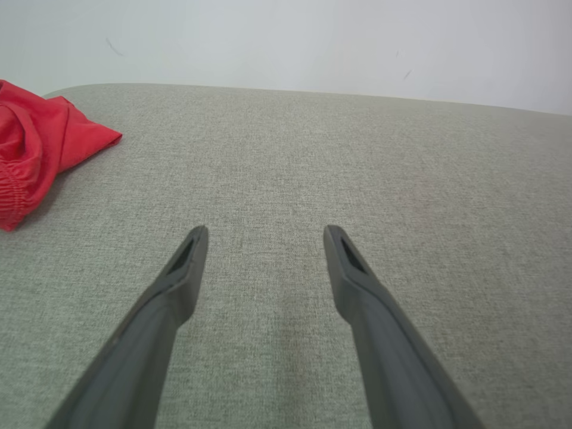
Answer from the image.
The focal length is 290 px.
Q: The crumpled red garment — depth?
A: ~17.0 centimetres.
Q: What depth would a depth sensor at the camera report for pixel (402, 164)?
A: ~25.5 centimetres.
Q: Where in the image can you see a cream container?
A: I can't tell, because I don't see any cream container.
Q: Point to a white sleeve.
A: This photo doesn't show any white sleeve.
